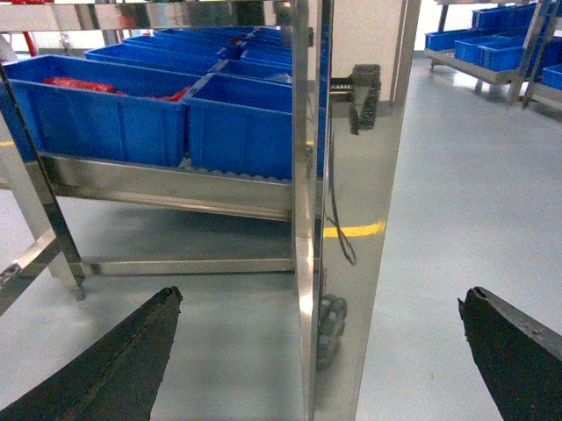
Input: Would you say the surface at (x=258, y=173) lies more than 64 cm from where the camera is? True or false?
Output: true
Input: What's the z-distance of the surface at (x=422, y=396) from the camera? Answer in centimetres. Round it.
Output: approximately 68 cm
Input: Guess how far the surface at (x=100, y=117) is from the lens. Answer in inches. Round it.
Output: approximately 32 in
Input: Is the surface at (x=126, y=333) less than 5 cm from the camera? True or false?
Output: false
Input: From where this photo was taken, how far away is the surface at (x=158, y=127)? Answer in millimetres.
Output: approximately 829 mm
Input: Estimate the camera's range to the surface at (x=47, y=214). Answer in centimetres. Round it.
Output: approximately 77 cm
